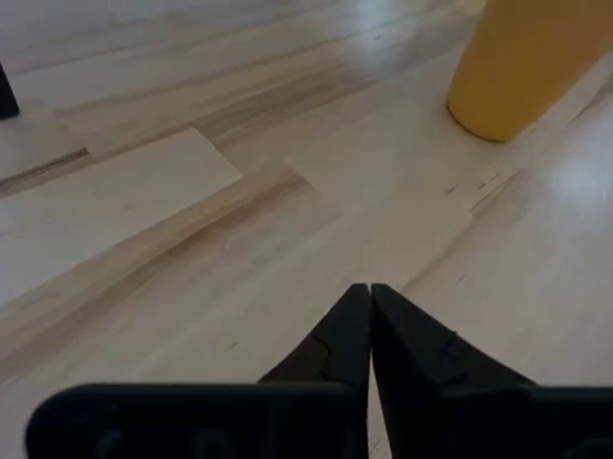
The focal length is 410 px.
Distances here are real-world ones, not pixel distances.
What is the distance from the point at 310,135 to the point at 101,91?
0.113m

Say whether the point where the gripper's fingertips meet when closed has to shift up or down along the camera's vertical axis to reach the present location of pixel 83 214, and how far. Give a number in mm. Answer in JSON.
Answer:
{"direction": "up", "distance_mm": 26}

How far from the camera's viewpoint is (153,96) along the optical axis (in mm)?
231

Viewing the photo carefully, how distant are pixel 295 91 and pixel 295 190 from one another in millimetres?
82

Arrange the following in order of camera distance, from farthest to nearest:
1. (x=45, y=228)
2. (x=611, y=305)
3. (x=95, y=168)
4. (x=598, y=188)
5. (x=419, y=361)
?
1. (x=598, y=188)
2. (x=611, y=305)
3. (x=95, y=168)
4. (x=45, y=228)
5. (x=419, y=361)

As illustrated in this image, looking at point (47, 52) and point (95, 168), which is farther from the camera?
point (47, 52)

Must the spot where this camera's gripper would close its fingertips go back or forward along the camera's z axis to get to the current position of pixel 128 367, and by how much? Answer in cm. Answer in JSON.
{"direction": "forward", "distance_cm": 4.1}

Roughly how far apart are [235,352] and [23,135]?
141 mm

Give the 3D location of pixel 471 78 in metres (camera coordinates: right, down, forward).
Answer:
(0.106, -0.097, 0.259)

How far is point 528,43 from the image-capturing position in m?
0.217

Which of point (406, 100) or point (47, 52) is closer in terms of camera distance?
point (47, 52)

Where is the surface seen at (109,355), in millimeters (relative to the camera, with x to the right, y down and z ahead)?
(-70, 45, 151)

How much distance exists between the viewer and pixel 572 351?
0.644 ft

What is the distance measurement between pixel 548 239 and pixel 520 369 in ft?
0.305

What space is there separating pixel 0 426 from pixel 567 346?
0.234 m

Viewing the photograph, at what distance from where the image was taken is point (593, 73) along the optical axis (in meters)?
0.393

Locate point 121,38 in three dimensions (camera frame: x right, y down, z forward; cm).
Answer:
(-10.9, -11.3, 25.2)

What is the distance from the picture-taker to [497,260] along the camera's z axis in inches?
8.62

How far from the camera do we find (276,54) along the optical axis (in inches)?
11.04

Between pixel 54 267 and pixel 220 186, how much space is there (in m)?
0.077

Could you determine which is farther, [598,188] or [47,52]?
[598,188]

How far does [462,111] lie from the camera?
276 mm

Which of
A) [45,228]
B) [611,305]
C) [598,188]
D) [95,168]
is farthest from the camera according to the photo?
[598,188]

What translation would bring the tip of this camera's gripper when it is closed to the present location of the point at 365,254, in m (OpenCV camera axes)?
(0.012, -0.008, 0.094)

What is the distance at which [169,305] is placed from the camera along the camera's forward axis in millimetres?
166

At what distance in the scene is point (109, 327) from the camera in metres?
0.157

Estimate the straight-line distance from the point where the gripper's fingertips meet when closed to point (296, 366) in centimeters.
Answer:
4.9
